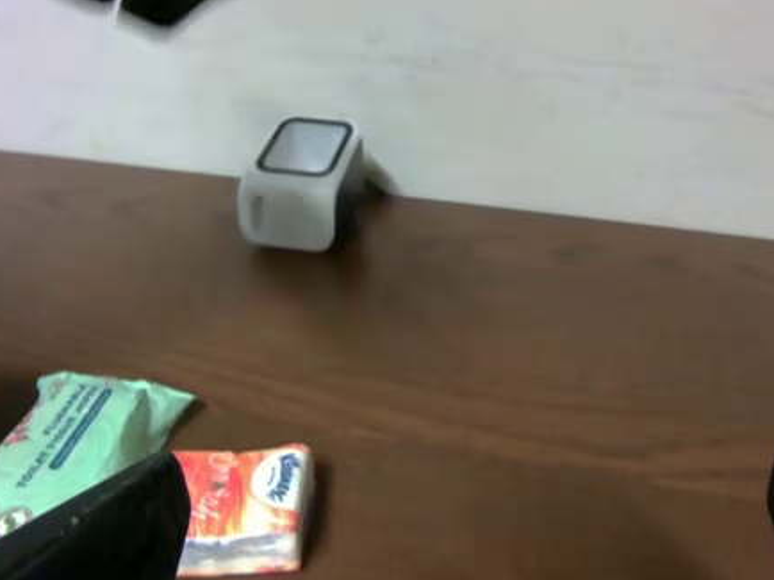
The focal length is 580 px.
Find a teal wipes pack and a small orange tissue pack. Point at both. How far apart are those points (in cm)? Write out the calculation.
Teal wipes pack: pixel (50, 457), depth ≈ 26.5 cm
Small orange tissue pack: pixel (243, 502), depth ≈ 24.6 cm
Offset across the image ≈ 9.8 cm
Depth offset = 26.5 - 24.6 = 1.9 cm
Straight-line distance = sqrt(offset across the image^2 + depth offset^2) = sqrt(9.8^2 + 1.9^2) = 10.0 cm
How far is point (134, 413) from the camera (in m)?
0.296
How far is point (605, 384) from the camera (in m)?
0.373
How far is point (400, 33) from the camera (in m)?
0.544
